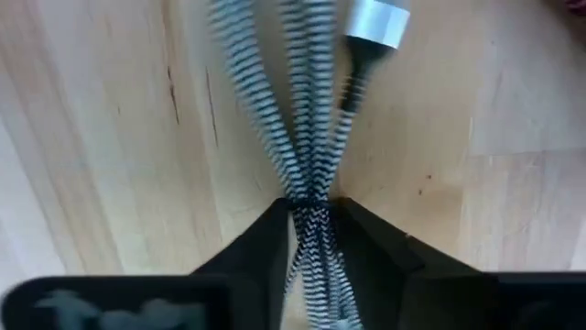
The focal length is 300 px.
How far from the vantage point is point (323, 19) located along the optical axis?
0.283 ft

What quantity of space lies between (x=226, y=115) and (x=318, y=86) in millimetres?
32

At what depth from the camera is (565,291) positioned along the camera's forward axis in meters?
0.034

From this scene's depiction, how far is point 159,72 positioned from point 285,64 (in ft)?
0.134

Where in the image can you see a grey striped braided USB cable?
(311, 119)

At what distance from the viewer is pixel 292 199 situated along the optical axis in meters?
0.102

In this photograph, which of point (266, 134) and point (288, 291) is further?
point (288, 291)

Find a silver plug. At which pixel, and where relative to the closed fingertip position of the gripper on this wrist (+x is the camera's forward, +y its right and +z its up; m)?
[377, 22], offset (-0.024, 0.014, 0.059)

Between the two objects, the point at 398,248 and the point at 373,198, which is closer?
the point at 398,248

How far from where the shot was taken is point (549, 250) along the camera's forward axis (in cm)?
10.8

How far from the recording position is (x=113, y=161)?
4.28 inches

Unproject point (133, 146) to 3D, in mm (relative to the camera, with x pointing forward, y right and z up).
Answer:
(106, -56, 6)

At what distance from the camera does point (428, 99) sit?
94 millimetres

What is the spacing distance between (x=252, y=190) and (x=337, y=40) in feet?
0.188

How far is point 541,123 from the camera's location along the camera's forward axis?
0.094m

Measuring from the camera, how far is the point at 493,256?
0.363ft

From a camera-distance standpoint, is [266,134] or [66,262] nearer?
[266,134]

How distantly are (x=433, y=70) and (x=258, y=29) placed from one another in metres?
0.055

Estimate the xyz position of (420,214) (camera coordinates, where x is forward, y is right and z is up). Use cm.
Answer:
(10.6, 4.6, -1.8)
